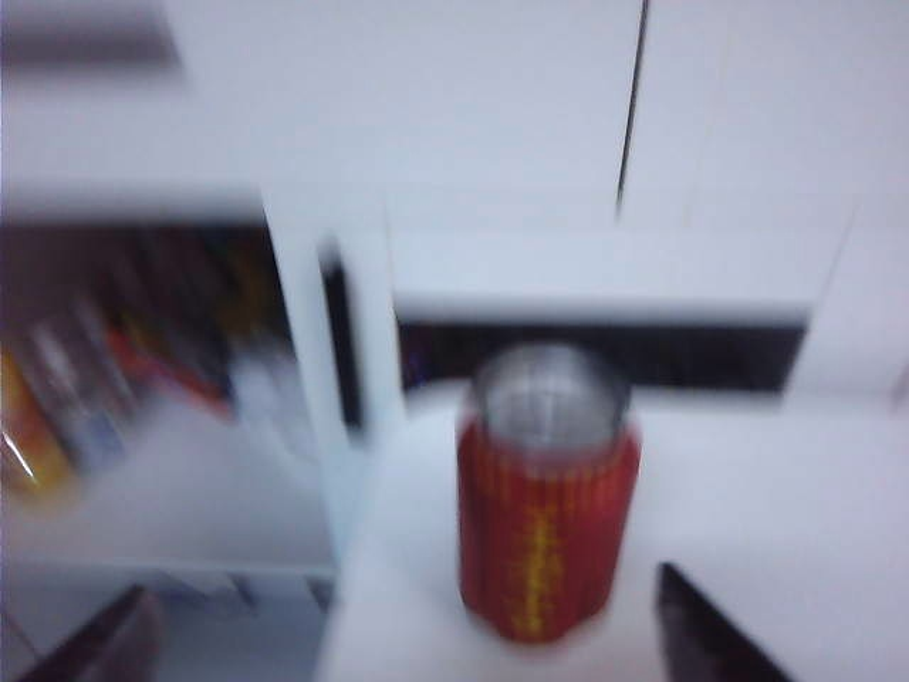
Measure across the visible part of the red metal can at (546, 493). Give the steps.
True span ≈ 5.9 cm
Endpoints: (459, 493), (631, 493)
Span in pixels = 631 - 459 = 172 px
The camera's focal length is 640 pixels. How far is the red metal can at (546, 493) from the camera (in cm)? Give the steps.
Depth = focal length × true span / span in pixels = 640 × 5.9 / 172 = 22.0 cm
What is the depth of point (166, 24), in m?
0.306
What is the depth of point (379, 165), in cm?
34.6
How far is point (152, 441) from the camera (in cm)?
74.0
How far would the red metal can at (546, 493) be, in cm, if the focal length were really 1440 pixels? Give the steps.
Depth = focal length × true span / span in pixels = 1440 × 5.9 / 172 = 49.4 cm
